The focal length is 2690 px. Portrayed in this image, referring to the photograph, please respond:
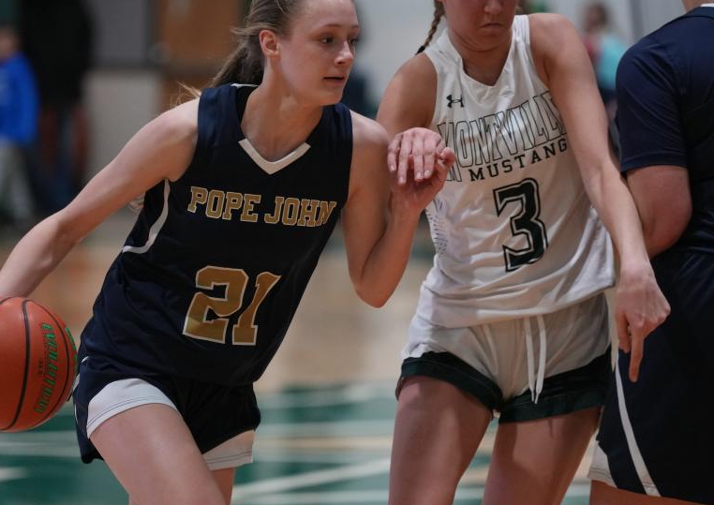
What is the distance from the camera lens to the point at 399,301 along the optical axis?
20.0 metres

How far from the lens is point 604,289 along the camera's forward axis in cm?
671

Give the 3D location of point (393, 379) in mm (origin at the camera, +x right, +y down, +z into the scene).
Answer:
(198, 700, 14768)

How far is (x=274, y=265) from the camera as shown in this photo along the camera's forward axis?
637 cm

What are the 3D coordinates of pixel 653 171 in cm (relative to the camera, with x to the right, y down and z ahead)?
(62, -17, 563)

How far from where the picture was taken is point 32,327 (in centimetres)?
631

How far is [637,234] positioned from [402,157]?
2.11ft

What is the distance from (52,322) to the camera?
645 centimetres

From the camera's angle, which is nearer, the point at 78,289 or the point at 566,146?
the point at 566,146

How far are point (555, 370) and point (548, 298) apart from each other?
0.18 meters

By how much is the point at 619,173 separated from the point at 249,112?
922mm

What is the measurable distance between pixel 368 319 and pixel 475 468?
7214 mm

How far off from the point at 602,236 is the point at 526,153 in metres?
0.38

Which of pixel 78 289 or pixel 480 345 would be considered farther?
pixel 78 289

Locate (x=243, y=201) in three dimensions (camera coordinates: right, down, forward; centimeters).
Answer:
(-27, -12, 627)

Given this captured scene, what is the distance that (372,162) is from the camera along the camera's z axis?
6.47 metres

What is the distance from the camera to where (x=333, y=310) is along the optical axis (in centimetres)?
1924

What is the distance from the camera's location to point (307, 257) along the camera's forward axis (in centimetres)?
650

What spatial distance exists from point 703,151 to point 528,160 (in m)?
0.96

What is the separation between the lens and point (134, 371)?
246 inches
